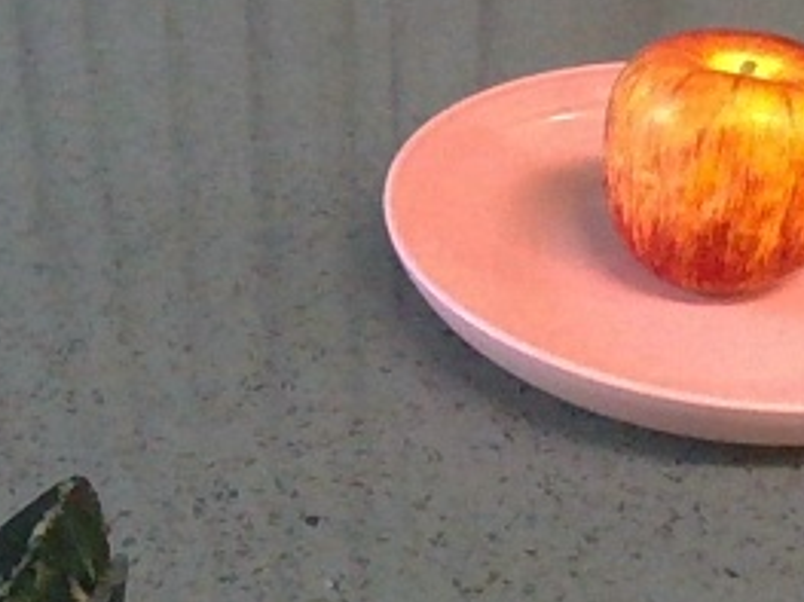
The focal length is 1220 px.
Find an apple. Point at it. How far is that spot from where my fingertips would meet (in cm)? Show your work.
Where the fingertips would meet: at (595, 494), depth ≈ 10.2 cm
Apple: at (729, 126), depth ≈ 30.1 cm
Ahead = object depth - fingertip depth = 30.1 - 10.2 = 19.9 cm
Right of the fingertips ≈ 5.0 cm
Down from the fingertips ≈ -4.9 cm
Total distance = sqrt(ahead^2 + right^2 + down^2) = sqrt(19.9^2 + 5.0^2 + (-4.9)^2) = 21.1 cm
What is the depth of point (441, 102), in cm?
46.9
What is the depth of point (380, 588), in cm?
24.8
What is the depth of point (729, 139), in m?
0.301
